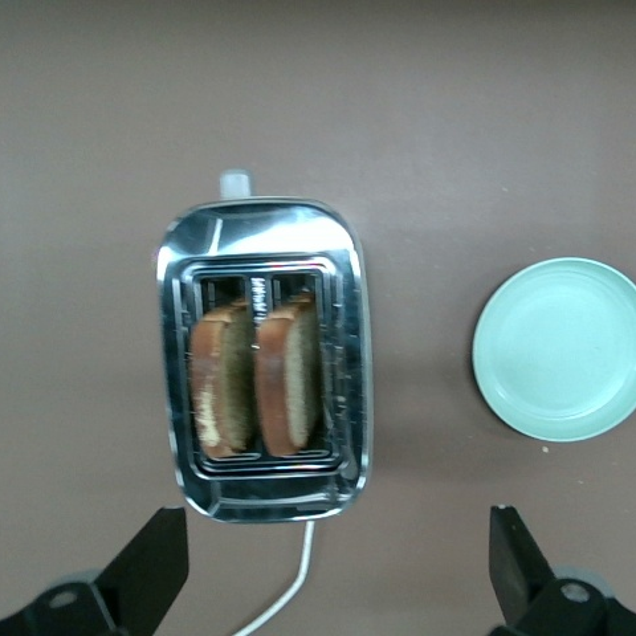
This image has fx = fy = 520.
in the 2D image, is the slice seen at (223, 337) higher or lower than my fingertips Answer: higher
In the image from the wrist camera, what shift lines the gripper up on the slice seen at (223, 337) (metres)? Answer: left 0.094 m and up 0.036 m
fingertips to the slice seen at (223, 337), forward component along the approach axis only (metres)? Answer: 0.195 m
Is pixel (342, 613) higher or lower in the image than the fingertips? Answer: lower
